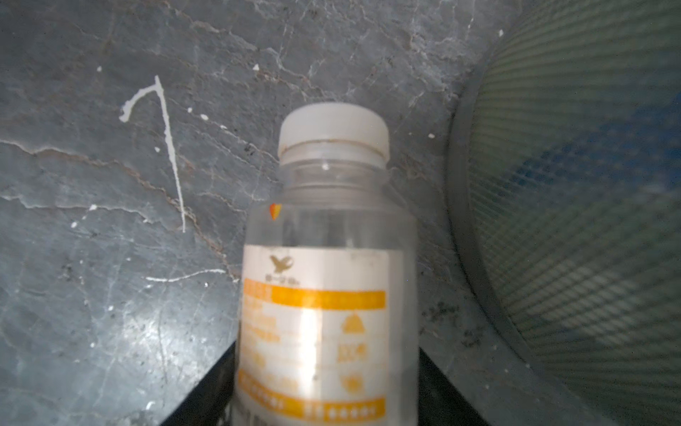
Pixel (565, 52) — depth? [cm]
7.4 cm
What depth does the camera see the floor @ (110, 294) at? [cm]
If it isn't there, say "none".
10.2 cm
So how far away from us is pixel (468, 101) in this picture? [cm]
12.1 cm
